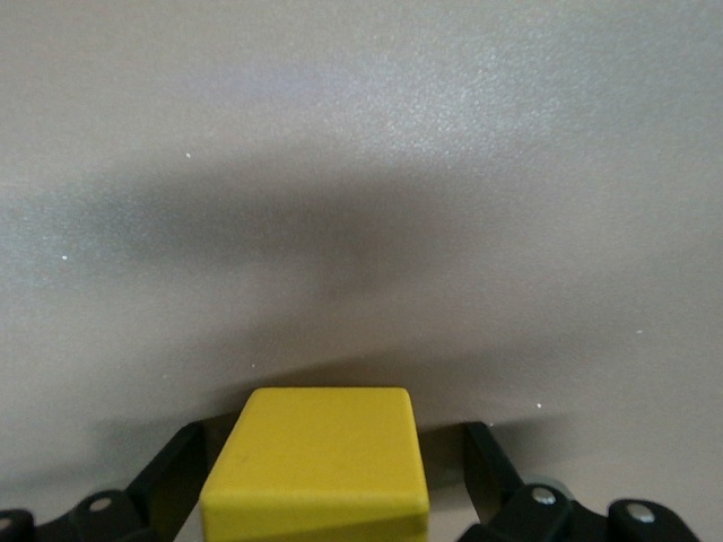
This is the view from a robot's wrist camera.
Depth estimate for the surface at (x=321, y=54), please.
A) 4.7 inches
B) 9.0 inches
A
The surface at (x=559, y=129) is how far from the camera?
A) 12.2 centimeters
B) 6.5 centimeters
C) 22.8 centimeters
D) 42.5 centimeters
A
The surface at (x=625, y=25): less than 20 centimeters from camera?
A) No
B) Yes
B
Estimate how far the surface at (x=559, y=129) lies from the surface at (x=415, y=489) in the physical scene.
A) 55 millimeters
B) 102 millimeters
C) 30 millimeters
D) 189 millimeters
B
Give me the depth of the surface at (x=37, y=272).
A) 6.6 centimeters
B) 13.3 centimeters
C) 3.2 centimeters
B
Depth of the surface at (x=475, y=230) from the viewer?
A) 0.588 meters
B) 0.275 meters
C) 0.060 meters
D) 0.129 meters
D
